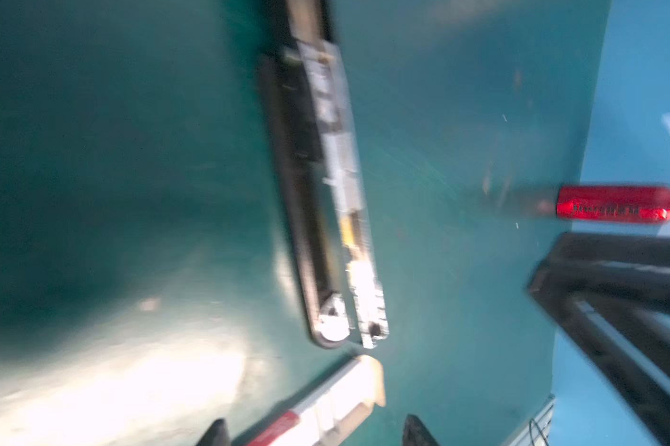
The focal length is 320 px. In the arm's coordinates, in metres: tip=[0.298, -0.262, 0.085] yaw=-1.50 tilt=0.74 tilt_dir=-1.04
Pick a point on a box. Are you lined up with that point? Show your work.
Box: pixel (310, 426)
Where the gripper would land if it went straight down: (211, 331)
Gap right in the image ≈ 0.055 m
Gap up in the image ≈ -0.069 m
Image right, in the arm's axes = (cos(yaw), sin(yaw)) = (cos(-1.50), sin(-1.50)) = (0.071, -0.997)
Image up, in the arm's axes = (-sin(yaw), cos(yaw)) = (0.997, 0.071)
Move = gap right · image right + gap up · image up = 0.055 · (0.071, -0.997) + (-0.069) · (0.997, 0.071) = (-0.065, -0.060) m
New position = tip + move = (0.298, -0.262) + (-0.065, -0.060) = (0.233, -0.322) m
Distance to move = √((-0.065)² + (-0.060)²) = 0.088 m
Lined up (within 0.02 m)? 0.088 ≥ 0.02, so no
